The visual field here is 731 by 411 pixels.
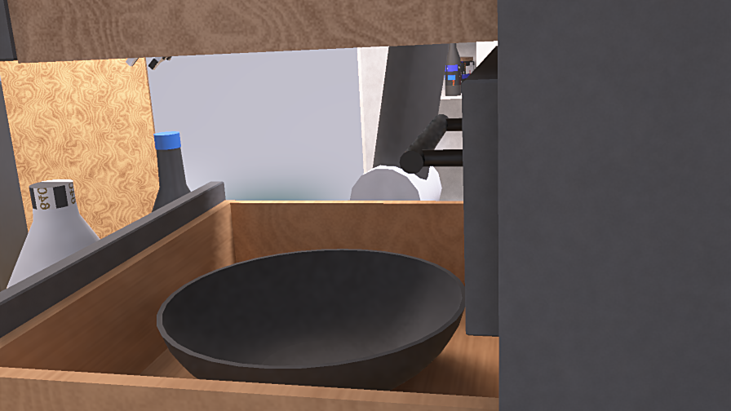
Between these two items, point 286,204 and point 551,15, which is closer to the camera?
point 551,15

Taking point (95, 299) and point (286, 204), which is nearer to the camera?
point (95, 299)

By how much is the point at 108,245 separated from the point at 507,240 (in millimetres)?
280

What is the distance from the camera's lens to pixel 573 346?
0.707ft

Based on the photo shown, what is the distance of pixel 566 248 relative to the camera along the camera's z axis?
208 mm

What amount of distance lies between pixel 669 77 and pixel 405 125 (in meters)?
0.695

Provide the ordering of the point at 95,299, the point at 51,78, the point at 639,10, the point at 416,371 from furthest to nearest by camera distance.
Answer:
the point at 51,78 > the point at 95,299 > the point at 416,371 > the point at 639,10

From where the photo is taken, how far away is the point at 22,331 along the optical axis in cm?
33.2

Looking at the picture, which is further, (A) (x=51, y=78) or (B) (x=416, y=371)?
(A) (x=51, y=78)

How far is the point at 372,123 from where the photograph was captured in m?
2.508

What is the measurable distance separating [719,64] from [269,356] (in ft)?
1.057

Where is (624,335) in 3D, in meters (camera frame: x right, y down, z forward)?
(0.079, 0.040, 0.211)

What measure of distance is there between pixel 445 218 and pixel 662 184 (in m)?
0.333

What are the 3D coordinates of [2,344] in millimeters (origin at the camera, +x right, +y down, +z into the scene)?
(-166, 64, 319)

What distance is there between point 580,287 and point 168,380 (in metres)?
0.165

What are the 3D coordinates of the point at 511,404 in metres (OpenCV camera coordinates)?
(0.047, 0.064, 0.225)

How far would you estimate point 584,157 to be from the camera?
0.200 meters

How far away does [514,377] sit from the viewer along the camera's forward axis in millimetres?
222

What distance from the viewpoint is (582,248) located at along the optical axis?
0.207 meters

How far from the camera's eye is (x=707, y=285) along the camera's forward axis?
20.2cm

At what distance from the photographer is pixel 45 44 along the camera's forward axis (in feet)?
0.803

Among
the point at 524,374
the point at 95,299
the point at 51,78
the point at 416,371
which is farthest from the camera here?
the point at 51,78

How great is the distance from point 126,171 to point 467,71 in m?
1.363
